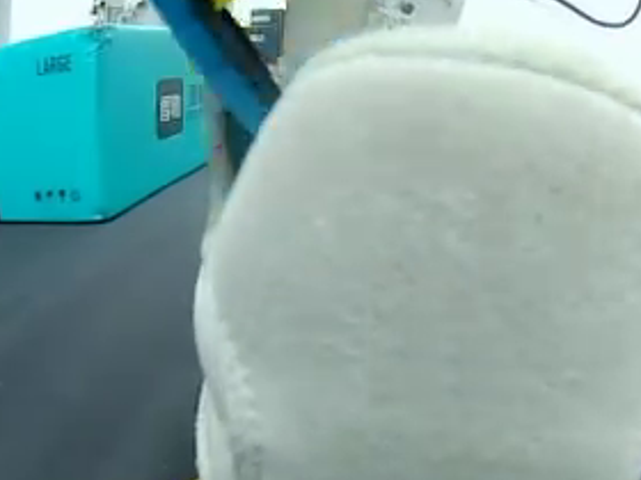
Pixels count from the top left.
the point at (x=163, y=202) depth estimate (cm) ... 41.0
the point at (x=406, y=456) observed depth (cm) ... 5.0
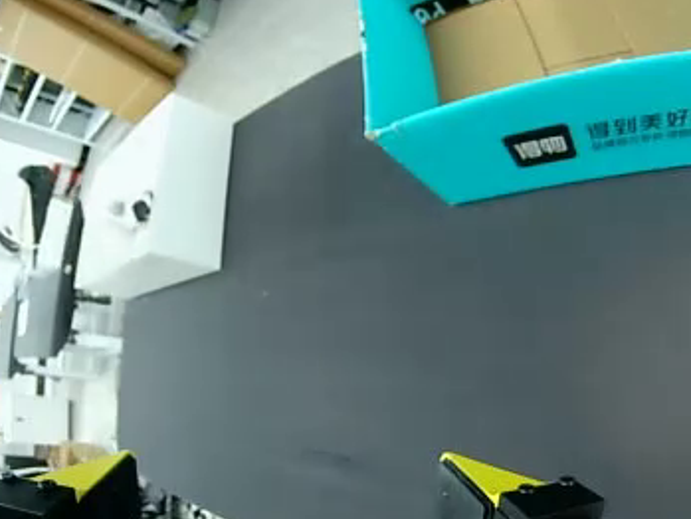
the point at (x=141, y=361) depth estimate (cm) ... 79.5
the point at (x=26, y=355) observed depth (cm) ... 171.0
